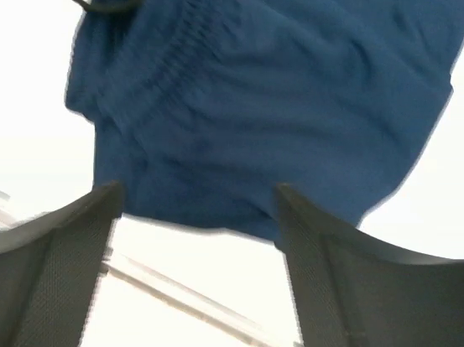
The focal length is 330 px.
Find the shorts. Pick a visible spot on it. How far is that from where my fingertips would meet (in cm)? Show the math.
Where the fingertips would meet: pixel (195, 187), depth ≈ 14.9 cm
Shorts: pixel (276, 95), depth ≈ 26.2 cm
Ahead = object depth - fingertip depth = 26.2 - 14.9 = 11.3 cm
Right of the fingertips ≈ 6.0 cm
Down from the fingertips ≈ -6.0 cm
Distance = √(ahead² + right² + down²) = √(11.3² + 6.0² + (-6.0)²) = 14.1 cm
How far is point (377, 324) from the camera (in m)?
0.063
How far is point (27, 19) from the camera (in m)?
0.287
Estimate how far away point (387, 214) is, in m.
0.298
